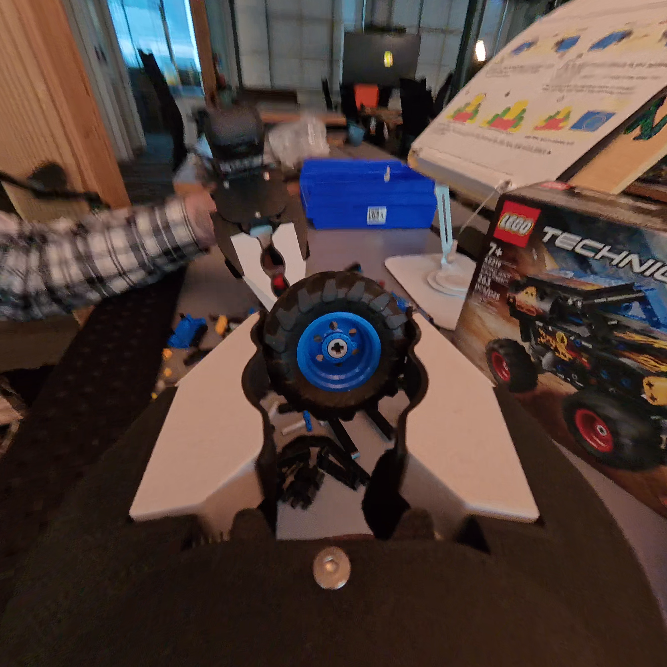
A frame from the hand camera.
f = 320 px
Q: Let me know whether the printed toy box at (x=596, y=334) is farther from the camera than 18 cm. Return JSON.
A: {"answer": true}
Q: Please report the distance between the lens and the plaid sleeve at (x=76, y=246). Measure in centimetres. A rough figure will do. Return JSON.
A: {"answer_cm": 40}
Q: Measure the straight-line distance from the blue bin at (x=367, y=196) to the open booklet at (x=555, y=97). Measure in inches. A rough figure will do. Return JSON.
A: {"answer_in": 14}
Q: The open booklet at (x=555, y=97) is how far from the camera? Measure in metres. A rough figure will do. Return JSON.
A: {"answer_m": 0.36}
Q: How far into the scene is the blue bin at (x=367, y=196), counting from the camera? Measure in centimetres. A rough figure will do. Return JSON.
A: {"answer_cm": 67}
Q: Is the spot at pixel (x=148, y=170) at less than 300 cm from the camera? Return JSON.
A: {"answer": false}
